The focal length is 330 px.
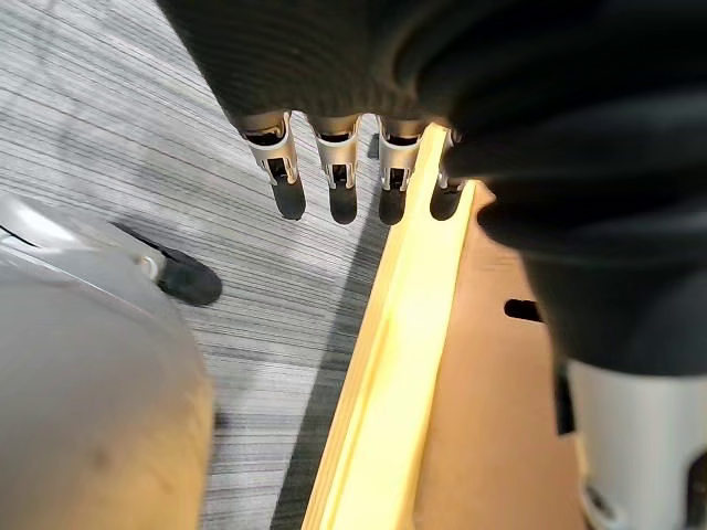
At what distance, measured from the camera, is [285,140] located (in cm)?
12.6

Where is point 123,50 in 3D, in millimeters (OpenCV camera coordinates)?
(-337, -316, 467)

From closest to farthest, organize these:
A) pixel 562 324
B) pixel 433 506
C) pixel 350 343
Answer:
1. pixel 562 324
2. pixel 433 506
3. pixel 350 343

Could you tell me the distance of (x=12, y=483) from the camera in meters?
0.069

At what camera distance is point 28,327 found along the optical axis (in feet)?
0.364

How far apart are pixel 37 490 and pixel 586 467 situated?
0.115 meters

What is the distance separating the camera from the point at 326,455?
52.5 centimetres

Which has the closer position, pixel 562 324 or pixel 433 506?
pixel 562 324

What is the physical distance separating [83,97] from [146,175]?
117 millimetres

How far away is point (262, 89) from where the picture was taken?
77mm

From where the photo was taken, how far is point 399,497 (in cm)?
54.5

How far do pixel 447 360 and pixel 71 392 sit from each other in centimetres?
52.8

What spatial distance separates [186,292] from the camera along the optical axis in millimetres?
523

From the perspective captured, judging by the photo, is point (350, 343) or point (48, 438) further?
point (350, 343)

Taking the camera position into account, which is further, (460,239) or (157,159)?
(460,239)

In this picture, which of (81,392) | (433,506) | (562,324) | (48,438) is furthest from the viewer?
(433,506)

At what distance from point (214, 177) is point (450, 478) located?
23.77 inches

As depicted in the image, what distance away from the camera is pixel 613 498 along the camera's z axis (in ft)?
0.202

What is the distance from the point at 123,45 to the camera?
18.38 inches

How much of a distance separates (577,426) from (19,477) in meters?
0.118

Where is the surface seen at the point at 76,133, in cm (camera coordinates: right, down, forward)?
(-38.4, -19.1, 44.7)

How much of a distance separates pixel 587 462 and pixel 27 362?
0.483ft

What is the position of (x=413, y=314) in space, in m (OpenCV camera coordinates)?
(0.081, 0.061, 0.542)
